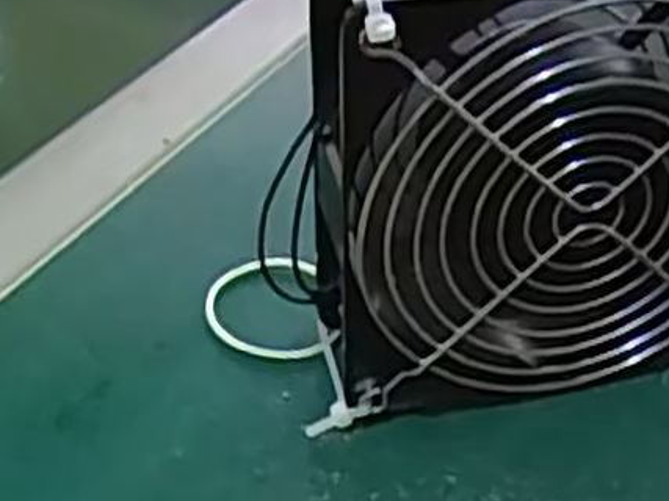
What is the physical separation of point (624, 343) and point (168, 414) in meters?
0.122

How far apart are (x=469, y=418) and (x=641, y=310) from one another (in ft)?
0.179

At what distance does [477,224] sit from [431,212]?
0.039 feet

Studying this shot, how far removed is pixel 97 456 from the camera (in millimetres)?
304

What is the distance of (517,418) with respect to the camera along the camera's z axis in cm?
31.4

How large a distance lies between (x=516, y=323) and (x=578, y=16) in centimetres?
8.5

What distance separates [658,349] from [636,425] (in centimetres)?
2.2

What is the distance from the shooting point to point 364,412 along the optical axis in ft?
1.011

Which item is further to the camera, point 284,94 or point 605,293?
point 284,94

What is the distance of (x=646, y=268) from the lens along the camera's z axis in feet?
0.968

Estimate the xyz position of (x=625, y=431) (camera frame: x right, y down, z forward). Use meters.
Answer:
(0.077, 0.048, 0.307)

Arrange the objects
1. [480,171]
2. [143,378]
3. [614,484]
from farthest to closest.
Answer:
[143,378] → [614,484] → [480,171]

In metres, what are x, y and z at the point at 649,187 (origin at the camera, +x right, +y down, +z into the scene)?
(0.076, -0.015, 0.276)

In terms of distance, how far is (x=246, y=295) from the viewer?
1.160 feet

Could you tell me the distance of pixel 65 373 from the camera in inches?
12.85

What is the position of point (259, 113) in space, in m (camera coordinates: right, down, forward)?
(-0.027, -0.050, 0.426)

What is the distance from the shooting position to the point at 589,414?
0.314 metres

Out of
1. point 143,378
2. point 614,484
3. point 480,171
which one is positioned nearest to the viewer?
point 480,171

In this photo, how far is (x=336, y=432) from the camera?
30.9cm

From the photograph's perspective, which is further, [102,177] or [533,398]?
[102,177]

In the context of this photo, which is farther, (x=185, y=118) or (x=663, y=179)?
(x=185, y=118)

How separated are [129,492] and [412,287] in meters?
0.086

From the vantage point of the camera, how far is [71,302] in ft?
1.151
